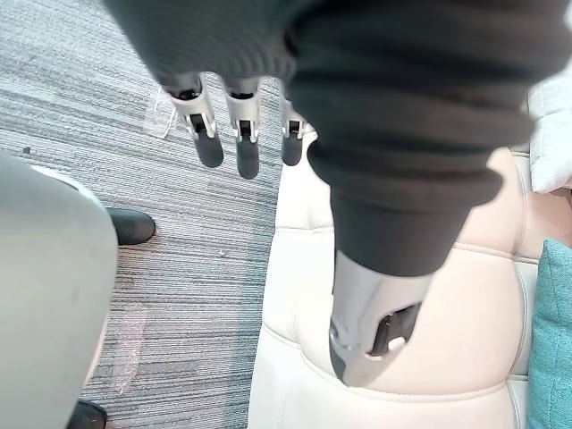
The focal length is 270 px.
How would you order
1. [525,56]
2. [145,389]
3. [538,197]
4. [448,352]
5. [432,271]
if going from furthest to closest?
[145,389] > [538,197] > [448,352] > [432,271] > [525,56]

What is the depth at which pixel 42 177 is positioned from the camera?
0.13 meters

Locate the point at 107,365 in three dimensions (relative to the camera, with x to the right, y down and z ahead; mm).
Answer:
(-336, 262, 493)

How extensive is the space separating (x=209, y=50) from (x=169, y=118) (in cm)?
58.7

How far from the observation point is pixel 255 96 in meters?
0.14

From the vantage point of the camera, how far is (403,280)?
62 mm

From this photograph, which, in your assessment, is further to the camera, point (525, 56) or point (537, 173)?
point (537, 173)

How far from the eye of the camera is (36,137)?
47.4 cm

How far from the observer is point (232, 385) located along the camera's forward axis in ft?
1.90

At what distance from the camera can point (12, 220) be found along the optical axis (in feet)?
0.34

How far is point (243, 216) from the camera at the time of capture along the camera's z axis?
2.034 ft

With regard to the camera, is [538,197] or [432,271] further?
[538,197]

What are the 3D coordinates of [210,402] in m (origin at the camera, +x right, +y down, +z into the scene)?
(-0.168, 0.374, 0.559)

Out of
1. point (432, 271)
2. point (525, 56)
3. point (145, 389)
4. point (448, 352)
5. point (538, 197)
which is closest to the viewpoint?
point (525, 56)

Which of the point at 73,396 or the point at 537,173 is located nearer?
the point at 73,396

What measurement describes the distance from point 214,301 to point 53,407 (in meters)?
0.47

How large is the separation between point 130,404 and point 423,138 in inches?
26.11

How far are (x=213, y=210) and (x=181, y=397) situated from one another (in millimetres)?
383

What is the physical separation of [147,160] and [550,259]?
2.270 ft

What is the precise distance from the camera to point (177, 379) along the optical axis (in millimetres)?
538

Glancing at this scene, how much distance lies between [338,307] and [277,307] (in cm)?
44.9

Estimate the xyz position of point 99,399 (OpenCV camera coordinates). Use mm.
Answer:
(-346, 320, 485)

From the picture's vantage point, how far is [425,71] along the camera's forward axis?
1.76 inches
